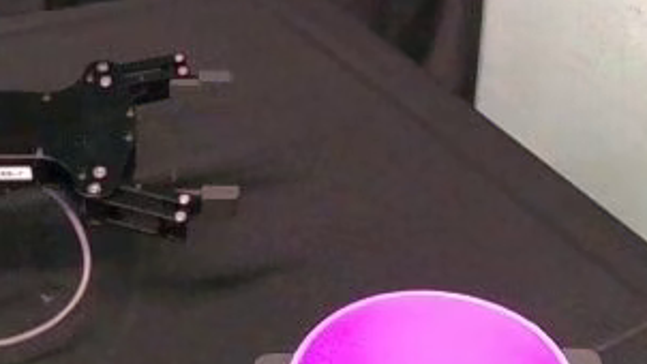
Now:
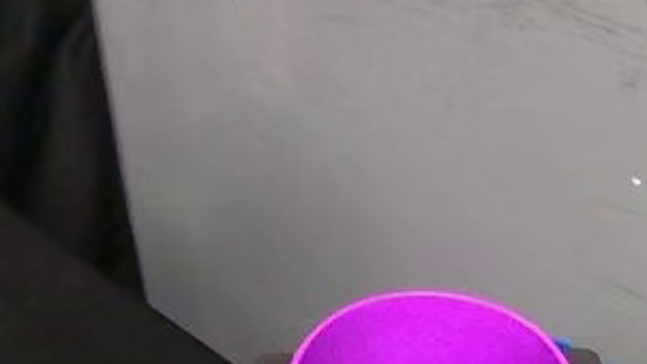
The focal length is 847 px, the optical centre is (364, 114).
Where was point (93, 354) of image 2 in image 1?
[513, 189]
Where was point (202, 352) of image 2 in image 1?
[601, 208]
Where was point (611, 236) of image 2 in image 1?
out of view
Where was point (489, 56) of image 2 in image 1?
out of view
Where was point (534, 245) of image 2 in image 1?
out of view
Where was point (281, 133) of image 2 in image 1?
out of view
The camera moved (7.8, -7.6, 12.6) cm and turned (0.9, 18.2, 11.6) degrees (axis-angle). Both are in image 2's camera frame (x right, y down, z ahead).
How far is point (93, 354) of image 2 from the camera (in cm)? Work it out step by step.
Same point in image 1: (513, 189)
Lens distortion: small
With the camera's turn undone = (513, 189) rotated by (-0.9, -18.2, -11.6) degrees = (257, 198)
Shift in x = 257 - 93 = 164 px
Pixels from centre = 257 - 364 = -107 px
Depth = (focal length × move right - pixels from centre × move ahead) / shift = (847 × 7.8 - (-107) × 12.6) / 164 = (6606.6 - (-1348.2)) / 164 = 7954.8 / 164 = 48.5 cm
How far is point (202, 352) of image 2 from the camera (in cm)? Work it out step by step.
Same point in image 1: (601, 208)
Lens distortion: small
With the camera's turn undone = (601, 208) rotated by (-0.9, -18.2, -11.6) degrees = (343, 196)
Shift in y = 196 - 352 = -156 px
Pixels from centre = 196 - 114 = 82 px
Depth = (focal length × move down - pixels from centre × move ahead) / shift = (847 × (-7.6) - 82 × 12.6) / (-156) = (-6437.2 - 1033.2) / (-156) = -7470.4 / (-156) = 47.9 cm
